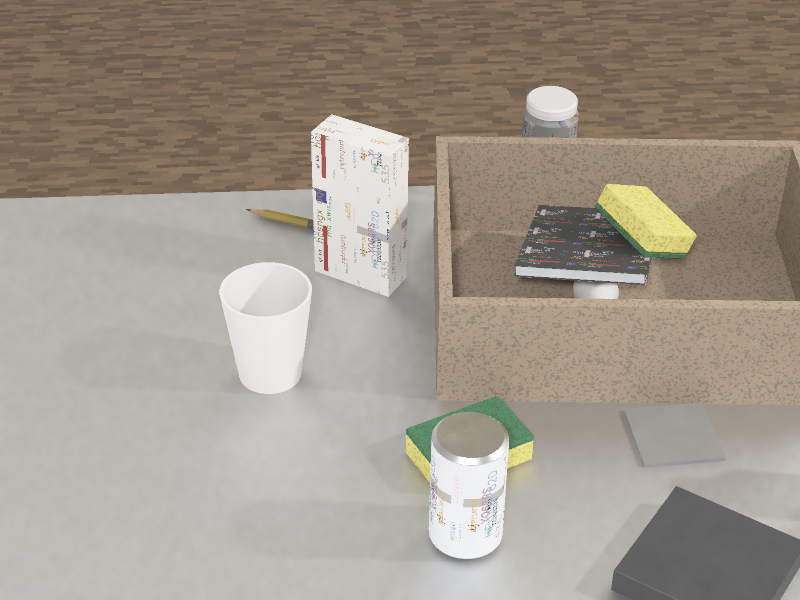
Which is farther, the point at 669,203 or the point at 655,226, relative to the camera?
the point at 669,203

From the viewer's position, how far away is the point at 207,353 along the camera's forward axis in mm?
1595

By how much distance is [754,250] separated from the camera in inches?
68.59

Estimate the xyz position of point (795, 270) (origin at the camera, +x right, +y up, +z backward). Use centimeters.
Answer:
(42.5, 3.2, -167.5)

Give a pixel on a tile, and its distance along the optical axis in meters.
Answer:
(674, 435), 1.499 meters

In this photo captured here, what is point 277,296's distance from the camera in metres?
1.56

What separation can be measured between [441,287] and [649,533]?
1.007 ft

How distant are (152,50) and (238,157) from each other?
0.55 m

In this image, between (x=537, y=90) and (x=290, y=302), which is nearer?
(x=290, y=302)

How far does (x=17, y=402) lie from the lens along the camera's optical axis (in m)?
1.53

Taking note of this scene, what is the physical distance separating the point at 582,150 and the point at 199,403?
1.657ft

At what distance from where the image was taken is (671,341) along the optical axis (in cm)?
149.3

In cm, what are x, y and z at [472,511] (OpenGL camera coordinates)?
(6.2, -18.1, -133.4)

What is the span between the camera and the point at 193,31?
155.73 inches

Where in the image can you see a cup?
(267, 338)

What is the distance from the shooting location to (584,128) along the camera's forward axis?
11.824ft

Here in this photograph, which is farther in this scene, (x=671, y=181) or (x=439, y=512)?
(x=671, y=181)

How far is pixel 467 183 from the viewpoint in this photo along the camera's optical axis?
1.73 meters

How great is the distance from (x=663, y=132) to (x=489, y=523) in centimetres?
237.7
